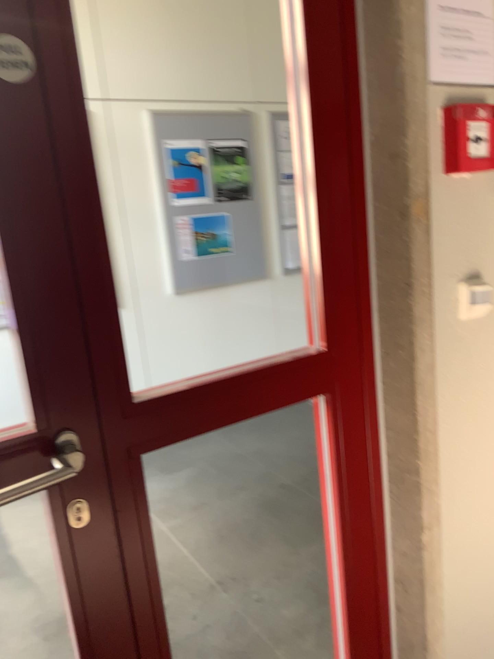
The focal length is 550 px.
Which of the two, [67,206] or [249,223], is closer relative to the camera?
[67,206]

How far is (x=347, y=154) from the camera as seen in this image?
3.47ft

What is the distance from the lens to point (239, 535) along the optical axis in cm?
239

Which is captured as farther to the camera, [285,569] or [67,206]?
[285,569]

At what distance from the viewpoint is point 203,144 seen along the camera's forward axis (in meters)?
3.79

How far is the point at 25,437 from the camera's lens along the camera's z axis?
0.82 metres

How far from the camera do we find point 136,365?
3.78 meters

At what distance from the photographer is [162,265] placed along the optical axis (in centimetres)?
373

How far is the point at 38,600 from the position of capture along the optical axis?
83.9 inches

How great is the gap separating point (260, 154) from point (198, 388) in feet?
11.2

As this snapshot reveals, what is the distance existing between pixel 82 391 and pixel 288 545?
1.71m

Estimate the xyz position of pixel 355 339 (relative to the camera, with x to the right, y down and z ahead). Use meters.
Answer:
(0.22, 0.03, 1.14)

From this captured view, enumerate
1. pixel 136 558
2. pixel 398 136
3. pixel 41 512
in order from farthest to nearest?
pixel 41 512
pixel 398 136
pixel 136 558

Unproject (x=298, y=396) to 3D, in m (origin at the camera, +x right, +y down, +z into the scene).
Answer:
(0.10, 0.14, 1.08)

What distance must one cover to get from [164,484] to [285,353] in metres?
2.11

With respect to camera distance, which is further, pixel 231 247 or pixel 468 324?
pixel 231 247

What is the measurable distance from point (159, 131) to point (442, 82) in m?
2.79

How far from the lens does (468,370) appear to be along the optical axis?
126cm

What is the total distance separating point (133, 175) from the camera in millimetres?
3561

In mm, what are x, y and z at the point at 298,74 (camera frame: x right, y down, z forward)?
(93, -467, 1007)

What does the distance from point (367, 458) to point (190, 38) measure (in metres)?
3.39

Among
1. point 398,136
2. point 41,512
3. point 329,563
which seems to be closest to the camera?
point 398,136

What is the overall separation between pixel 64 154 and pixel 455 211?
812 millimetres
